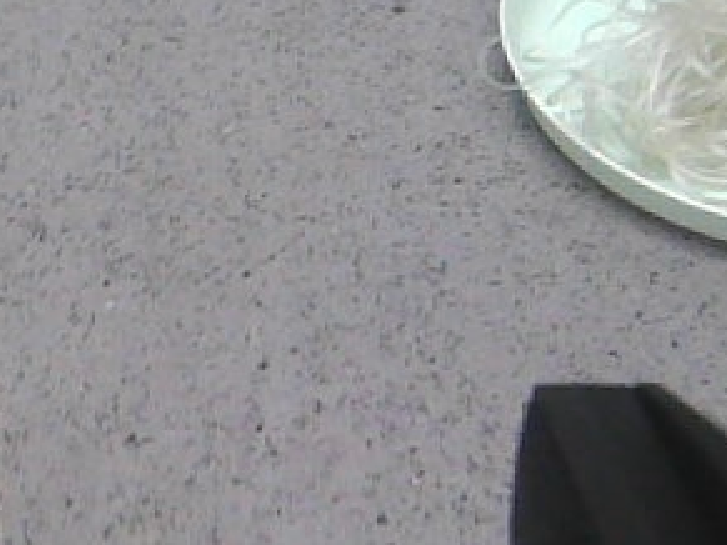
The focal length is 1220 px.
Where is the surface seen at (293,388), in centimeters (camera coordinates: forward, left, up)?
(33.2, 1.9, -3.1)

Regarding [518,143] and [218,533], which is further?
[518,143]

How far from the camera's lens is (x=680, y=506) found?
97mm

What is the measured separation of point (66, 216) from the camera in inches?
14.67

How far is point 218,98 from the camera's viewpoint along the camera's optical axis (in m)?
0.409

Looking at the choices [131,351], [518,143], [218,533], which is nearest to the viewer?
[218,533]

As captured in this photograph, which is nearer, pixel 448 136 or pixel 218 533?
pixel 218 533

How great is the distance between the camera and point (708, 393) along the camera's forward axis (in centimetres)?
33.5

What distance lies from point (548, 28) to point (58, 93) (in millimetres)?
170

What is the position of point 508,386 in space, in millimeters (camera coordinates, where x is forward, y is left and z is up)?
(334, -38, -30)

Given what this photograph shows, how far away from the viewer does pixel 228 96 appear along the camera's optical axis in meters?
0.410

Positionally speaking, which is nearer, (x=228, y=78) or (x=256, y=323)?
(x=256, y=323)

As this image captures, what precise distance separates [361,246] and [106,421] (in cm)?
9.2

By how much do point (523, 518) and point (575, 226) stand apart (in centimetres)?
26.8

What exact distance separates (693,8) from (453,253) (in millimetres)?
97

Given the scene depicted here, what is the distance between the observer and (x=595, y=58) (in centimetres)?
36.5

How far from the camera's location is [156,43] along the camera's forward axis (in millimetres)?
429

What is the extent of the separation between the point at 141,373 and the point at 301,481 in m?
0.055

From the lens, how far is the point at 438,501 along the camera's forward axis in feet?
1.022

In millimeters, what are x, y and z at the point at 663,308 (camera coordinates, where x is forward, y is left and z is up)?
(352, -83, -10)

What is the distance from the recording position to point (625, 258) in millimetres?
364

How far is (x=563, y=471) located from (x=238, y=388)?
23.6cm

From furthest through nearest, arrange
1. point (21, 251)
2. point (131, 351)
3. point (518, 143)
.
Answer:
point (518, 143) → point (21, 251) → point (131, 351)
